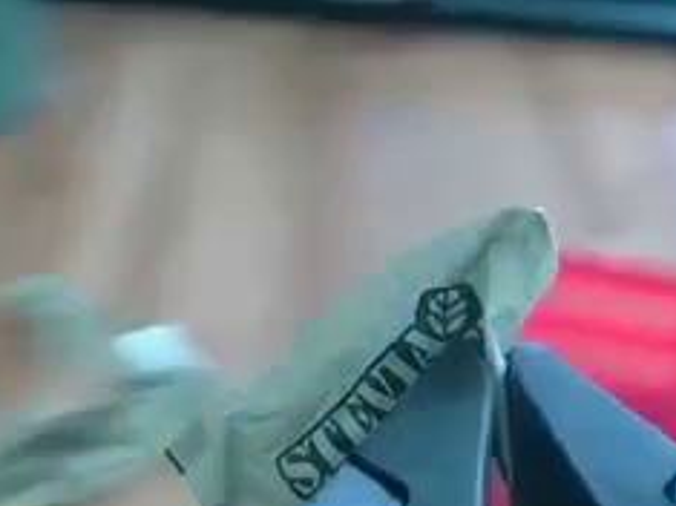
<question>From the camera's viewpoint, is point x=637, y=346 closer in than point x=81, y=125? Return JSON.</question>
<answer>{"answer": true}</answer>
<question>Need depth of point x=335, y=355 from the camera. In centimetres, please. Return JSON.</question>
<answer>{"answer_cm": 11.7}</answer>
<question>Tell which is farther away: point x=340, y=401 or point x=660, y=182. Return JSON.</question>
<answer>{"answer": "point x=660, y=182"}</answer>
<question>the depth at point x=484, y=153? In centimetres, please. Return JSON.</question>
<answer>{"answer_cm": 51.2}</answer>
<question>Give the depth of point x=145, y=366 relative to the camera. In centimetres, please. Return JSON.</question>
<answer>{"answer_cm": 36.5}</answer>
